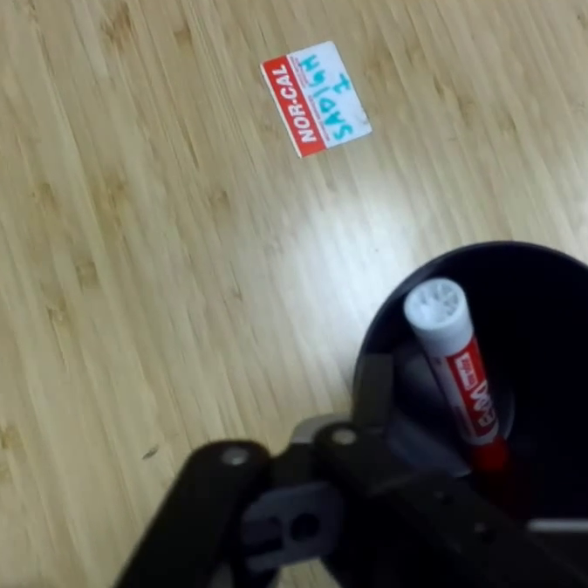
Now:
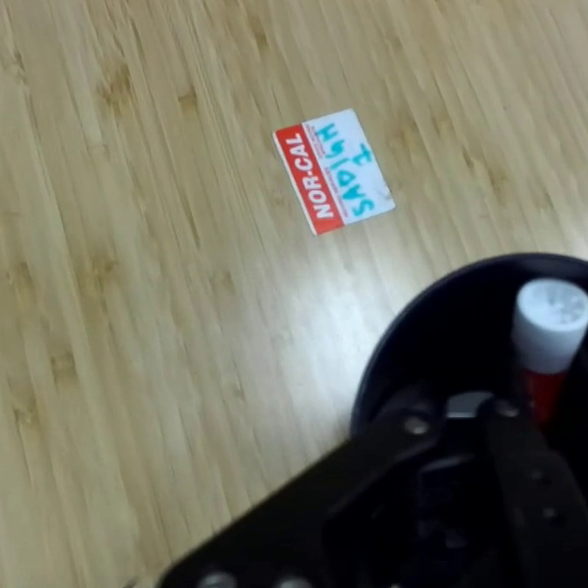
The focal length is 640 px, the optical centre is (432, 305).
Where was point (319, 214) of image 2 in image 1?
[304, 138]
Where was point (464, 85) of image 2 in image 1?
[435, 17]
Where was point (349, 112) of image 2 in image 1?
[329, 44]
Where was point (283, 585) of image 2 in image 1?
on the gripper
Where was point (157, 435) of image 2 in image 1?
[169, 330]
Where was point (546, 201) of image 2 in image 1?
[510, 124]
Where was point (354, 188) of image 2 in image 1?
[335, 114]
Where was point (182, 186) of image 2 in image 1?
[181, 114]
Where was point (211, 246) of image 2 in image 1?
[208, 168]
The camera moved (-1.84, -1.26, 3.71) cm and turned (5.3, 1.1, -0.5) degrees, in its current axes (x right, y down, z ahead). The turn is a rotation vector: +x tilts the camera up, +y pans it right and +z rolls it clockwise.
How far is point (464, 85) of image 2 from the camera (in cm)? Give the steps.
Same point in image 1: (435, 17)
Lens distortion: small
With the camera's turn undone = (435, 17) rotated by (-5.3, -1.1, 0.5) degrees = (425, 86)
Shift in x = 425 - 464 = -39 px
Pixels from centre = 425 - 432 = -7 px
Depth = (focal length × move right - pixels from centre × move ahead) / shift = (640 × (-1.84) - (-7) × 3.71) / (-39) = (-1177.6 - (-25.97)) / (-39) = -1151.63 / (-39) = 29.5 cm
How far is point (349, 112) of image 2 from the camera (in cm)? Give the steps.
Same point in image 1: (329, 44)
Lens distortion: small
With the camera's turn undone = (329, 44) rotated by (-5.3, -1.1, 0.5) degrees = (322, 109)
Shift in x = 322 - 349 = -27 px
Pixels from centre = 322 - 432 = -110 px
Depth = (focal length × move right - pixels from centre × move ahead) / shift = (640 × (-1.84) - (-110) × 3.71) / (-27) = (-1177.6 - (-408.1)) / (-27) = -769.5 / (-27) = 28.5 cm
